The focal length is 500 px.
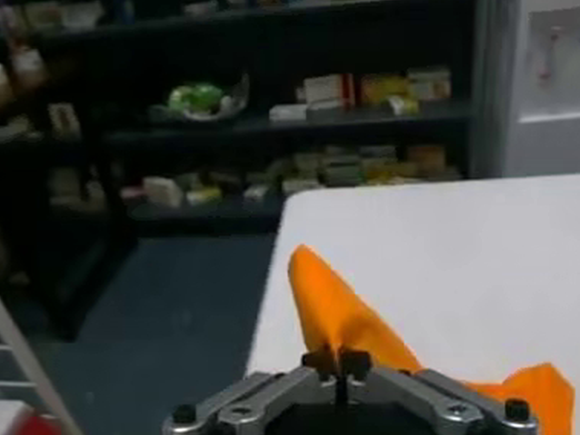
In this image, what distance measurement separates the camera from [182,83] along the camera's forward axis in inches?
79.68

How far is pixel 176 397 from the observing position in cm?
144.4

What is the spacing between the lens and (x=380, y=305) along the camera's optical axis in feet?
1.577

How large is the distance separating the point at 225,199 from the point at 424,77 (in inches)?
35.60

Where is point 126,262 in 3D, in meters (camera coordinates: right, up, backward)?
(-0.657, -0.183, -2.042)

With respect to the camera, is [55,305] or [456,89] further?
[456,89]

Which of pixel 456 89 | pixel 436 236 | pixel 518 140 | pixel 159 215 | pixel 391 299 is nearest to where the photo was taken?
pixel 391 299

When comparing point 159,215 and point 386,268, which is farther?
point 159,215

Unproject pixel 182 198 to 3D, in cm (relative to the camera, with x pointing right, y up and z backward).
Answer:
(-44.2, 7.7, -210.6)

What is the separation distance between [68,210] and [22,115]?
1.381 feet

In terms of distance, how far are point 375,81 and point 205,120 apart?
630 millimetres

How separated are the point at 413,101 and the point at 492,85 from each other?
0.868 ft

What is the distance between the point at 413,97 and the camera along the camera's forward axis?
5.925ft

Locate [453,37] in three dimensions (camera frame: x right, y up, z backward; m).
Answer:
(0.583, 0.637, -1.784)

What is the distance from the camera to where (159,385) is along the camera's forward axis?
1489 millimetres

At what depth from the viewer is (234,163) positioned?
2130 millimetres

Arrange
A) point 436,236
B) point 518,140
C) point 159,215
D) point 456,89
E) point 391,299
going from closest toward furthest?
point 391,299, point 436,236, point 518,140, point 456,89, point 159,215

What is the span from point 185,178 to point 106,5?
678mm

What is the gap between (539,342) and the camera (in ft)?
1.359

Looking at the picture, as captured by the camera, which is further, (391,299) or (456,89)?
(456,89)

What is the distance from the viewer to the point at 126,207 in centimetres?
211.8

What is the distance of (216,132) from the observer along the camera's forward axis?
1798mm

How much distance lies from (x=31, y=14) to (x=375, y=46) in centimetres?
127.4
